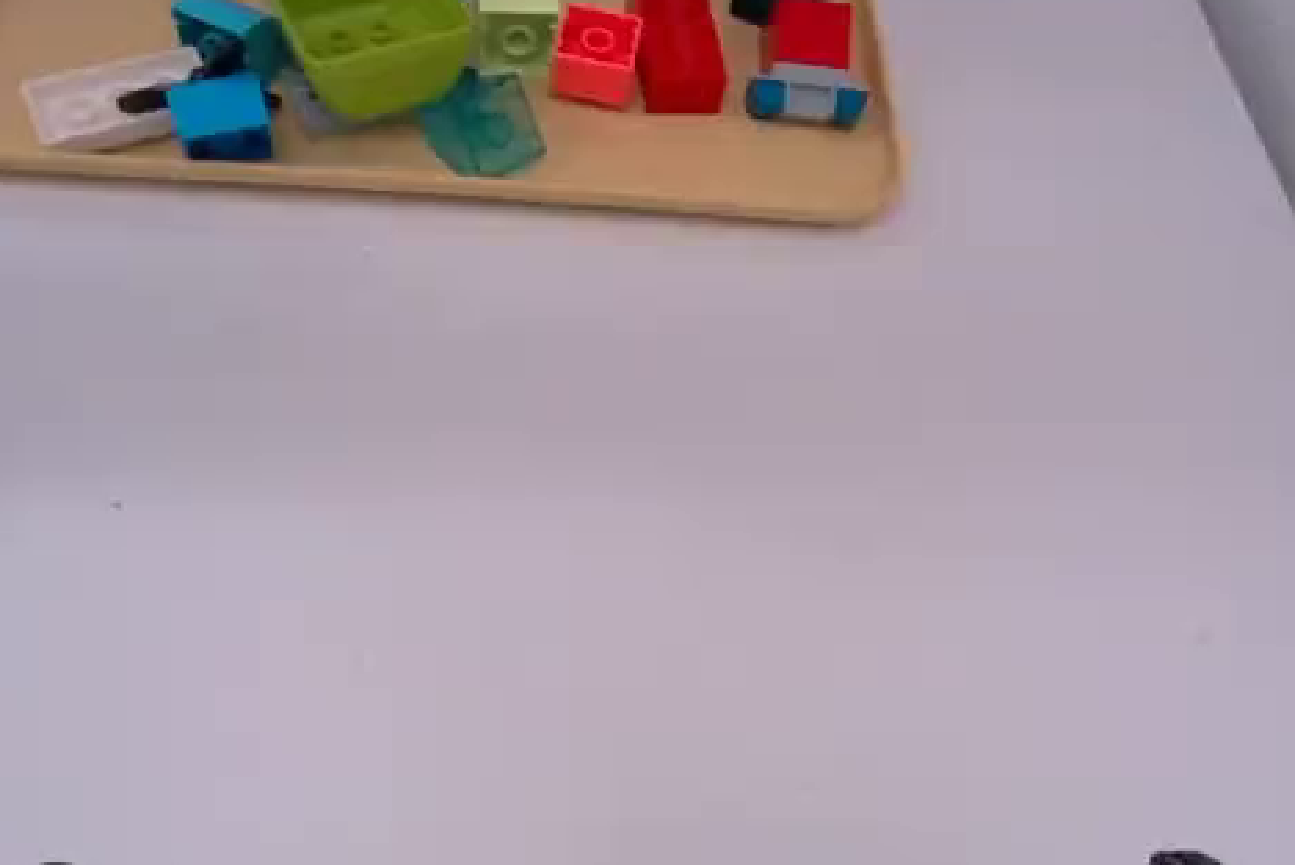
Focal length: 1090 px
When the blue block near (216,111) is pulled away from the red block near (683,75), which side of the blue block near (216,111) goes last, right or left?
right

If the red block near (683,75) and the blue block near (216,111) were both pushed leftward across the camera's view, which of the red block near (683,75) or the blue block near (216,111) would be in the lead?
the blue block

